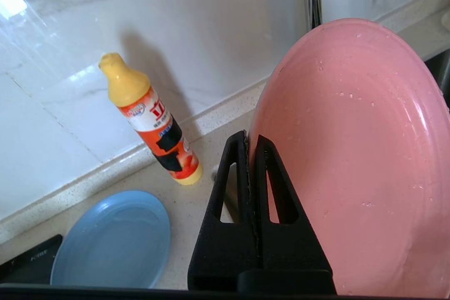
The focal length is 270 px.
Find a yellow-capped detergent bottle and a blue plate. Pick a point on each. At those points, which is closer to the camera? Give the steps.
Yellow-capped detergent bottle: pixel (153, 123), depth ~ 40.2 cm
Blue plate: pixel (113, 239), depth ~ 45.9 cm
Comparison: 40.2 < 45.9
Closer to the camera: yellow-capped detergent bottle
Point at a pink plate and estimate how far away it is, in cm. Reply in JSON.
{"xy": [359, 158], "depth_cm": 19.7}
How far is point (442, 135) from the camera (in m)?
0.20
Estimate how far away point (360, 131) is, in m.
0.20
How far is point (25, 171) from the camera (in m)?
0.49
